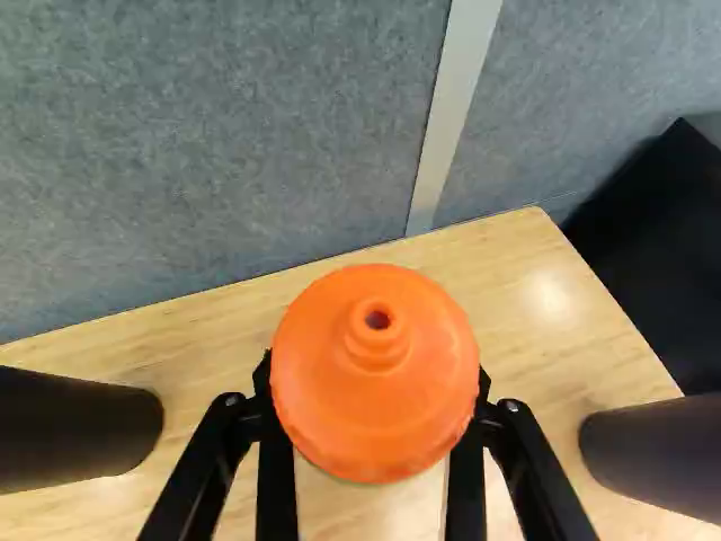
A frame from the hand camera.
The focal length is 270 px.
(1) Give me the range from the camera to the grey fabric partition at column 213, row 136.
Solution: I'd estimate 205 millimetres.
(2) Could you estimate how far the surface at column 203, row 435 is from the camera?
Solution: That's 103 millimetres.
(3) Is the surface at column 334, row 311 nearer the camera than the surface at column 521, row 312, or is it the reverse?
Solution: The surface at column 334, row 311.
